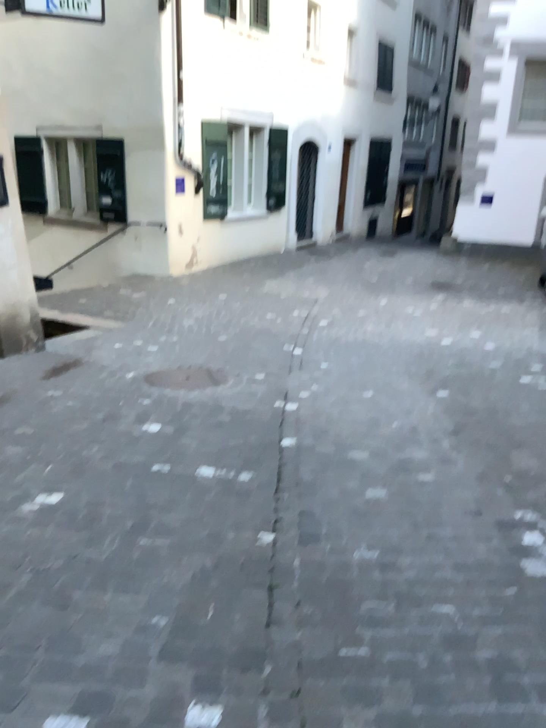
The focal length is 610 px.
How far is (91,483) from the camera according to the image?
9.63 ft

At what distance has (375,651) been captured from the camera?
1.85 m

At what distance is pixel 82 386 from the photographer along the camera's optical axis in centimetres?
447

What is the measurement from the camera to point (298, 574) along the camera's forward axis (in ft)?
7.39

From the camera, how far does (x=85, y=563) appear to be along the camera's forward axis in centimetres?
223

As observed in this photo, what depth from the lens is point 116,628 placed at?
1887 millimetres

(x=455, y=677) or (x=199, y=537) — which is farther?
(x=199, y=537)

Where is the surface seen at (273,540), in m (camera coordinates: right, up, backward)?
(0.00, -0.76, -2.50)

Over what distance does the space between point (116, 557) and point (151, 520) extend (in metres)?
0.33

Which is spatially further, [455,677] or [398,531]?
[398,531]

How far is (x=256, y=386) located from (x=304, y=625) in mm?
2952

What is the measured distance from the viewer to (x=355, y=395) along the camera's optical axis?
4.70 m

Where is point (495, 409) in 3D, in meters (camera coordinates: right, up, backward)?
(1.59, -0.38, -4.33)

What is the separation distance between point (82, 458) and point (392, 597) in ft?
6.04

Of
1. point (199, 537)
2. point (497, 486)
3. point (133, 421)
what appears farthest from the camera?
point (133, 421)

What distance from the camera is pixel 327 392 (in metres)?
4.77

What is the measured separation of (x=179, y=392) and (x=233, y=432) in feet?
2.84

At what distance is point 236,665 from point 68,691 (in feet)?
1.51

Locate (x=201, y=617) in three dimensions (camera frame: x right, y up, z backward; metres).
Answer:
(-0.23, -0.85, -1.98)

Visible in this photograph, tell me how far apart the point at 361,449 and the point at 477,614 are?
159 cm

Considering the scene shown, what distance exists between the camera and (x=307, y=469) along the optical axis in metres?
3.29

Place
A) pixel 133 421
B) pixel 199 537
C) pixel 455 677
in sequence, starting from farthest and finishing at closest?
1. pixel 133 421
2. pixel 199 537
3. pixel 455 677
